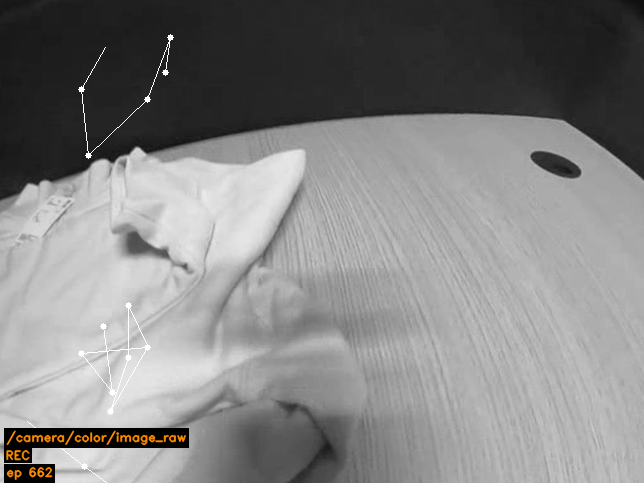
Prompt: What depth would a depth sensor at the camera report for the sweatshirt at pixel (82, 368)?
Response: approximately 19.2 centimeters

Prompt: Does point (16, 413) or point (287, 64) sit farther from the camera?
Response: point (287, 64)

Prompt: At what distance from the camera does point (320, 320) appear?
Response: approximately 20.8 centimeters

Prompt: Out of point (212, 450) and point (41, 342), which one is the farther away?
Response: point (41, 342)

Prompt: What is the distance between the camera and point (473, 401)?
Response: approximately 18.8 centimeters

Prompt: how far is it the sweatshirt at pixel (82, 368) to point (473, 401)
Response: approximately 22.2 centimeters

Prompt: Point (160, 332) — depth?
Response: approximately 20.2 centimeters

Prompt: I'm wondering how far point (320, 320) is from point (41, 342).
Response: approximately 18.1 centimeters

